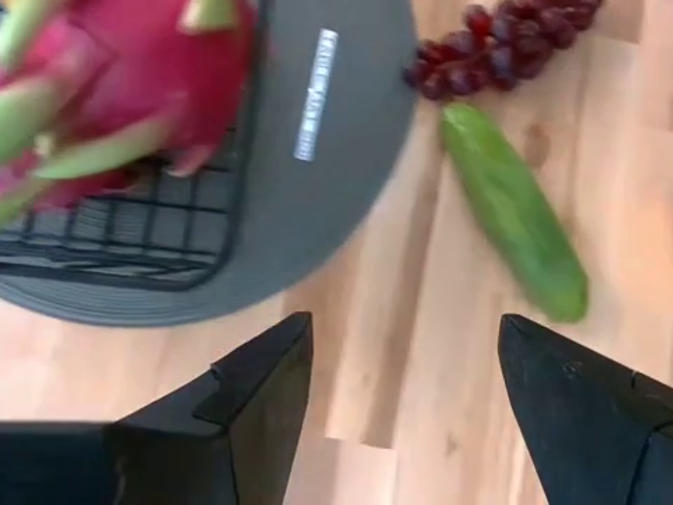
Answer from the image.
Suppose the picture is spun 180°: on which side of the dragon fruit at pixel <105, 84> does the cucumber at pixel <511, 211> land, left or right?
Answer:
left
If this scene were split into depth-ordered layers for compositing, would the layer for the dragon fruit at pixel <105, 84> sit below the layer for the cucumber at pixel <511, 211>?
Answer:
no
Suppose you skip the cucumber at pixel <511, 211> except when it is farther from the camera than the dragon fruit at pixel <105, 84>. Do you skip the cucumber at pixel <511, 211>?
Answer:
no
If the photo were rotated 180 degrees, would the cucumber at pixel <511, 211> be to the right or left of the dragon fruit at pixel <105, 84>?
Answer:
left
